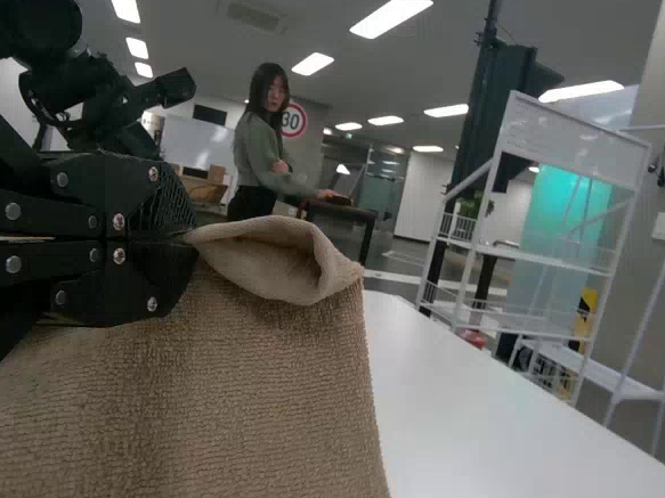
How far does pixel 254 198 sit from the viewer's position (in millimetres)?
2275

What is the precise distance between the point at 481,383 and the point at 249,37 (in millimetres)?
5712

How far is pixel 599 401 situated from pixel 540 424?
6.293ft

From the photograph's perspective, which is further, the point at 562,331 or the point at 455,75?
the point at 455,75

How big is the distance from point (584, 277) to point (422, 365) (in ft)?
6.705

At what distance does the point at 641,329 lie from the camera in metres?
1.669

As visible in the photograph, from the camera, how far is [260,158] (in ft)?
7.160

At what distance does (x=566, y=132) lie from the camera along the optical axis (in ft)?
5.027

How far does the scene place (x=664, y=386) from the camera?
1803 millimetres

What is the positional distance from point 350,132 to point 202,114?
2.468 m

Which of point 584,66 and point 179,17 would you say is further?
point 179,17

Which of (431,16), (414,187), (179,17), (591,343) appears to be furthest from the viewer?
(414,187)

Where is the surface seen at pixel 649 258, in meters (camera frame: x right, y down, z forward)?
(1.455, 0.042, 1.999)

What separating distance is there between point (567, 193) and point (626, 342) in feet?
2.779

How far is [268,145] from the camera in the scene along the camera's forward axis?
2.196 meters

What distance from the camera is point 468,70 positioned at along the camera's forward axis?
504.3 cm

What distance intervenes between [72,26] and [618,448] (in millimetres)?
741

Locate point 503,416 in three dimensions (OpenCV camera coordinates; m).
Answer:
(0.190, 0.187, 0.497)

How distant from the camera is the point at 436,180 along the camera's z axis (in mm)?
7029

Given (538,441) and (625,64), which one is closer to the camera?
(538,441)

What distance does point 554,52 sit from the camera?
4.145m

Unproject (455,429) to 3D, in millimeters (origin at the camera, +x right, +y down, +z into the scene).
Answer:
(124, 182, 451)

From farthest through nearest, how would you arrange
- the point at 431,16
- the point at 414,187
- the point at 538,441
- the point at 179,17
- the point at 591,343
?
the point at 414,187 > the point at 179,17 > the point at 431,16 > the point at 591,343 > the point at 538,441
